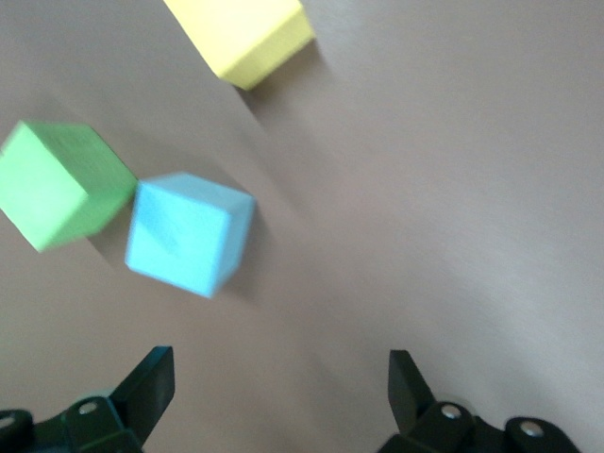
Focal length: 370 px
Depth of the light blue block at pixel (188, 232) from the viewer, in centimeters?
22.6 cm

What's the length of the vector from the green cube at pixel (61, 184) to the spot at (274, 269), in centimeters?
15.6 cm

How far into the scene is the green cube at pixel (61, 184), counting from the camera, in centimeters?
23.2 cm

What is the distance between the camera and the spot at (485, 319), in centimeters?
27.9 cm

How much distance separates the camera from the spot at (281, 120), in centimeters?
26.3 cm

